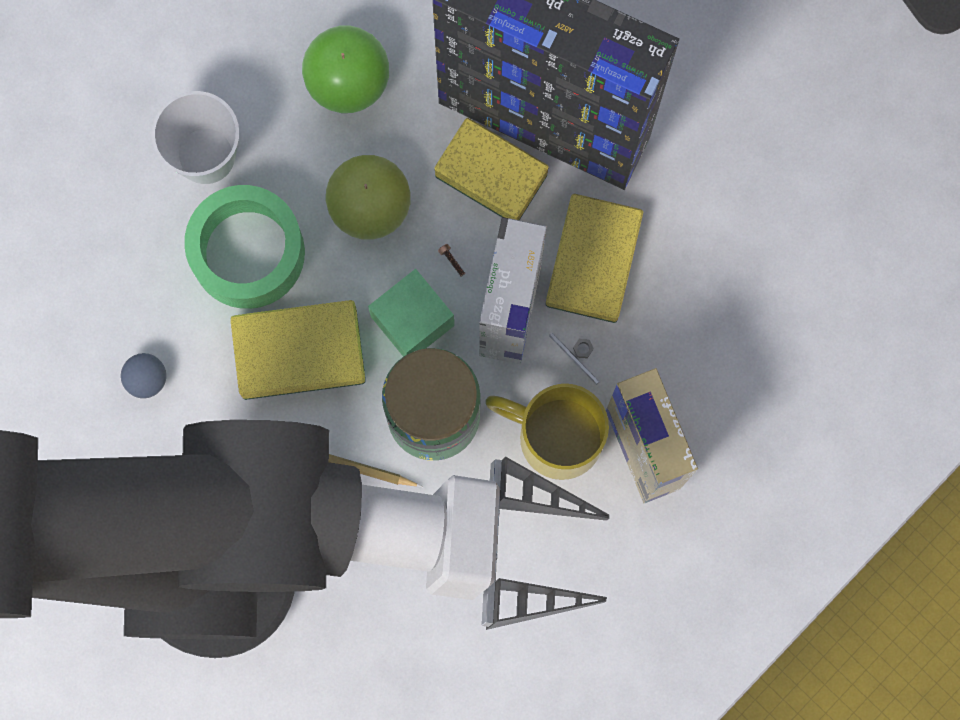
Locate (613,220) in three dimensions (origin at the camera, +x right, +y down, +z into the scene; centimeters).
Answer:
(12.0, -12.5, 196.8)

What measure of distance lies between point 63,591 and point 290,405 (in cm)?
48.3

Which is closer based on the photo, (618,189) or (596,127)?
(596,127)

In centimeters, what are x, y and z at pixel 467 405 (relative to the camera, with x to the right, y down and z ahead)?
(-1.0, 3.8, 183.0)

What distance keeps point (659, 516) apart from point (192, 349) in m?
0.446

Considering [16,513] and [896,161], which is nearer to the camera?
[16,513]

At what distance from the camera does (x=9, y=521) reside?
1.385 meters

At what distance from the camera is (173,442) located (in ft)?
6.435

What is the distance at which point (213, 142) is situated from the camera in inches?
78.82

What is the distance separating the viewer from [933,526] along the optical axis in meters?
2.680

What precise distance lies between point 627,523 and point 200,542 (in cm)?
54.8

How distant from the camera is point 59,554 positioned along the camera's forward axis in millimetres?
1430

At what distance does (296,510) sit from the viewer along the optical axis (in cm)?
154.8

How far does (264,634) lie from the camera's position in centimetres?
190.1

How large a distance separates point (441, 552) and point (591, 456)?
1.250 ft

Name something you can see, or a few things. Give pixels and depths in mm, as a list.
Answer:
- cube [411,314]: 1926 mm
- box [511,290]: 1809 mm

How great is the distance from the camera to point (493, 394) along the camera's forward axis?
1969mm
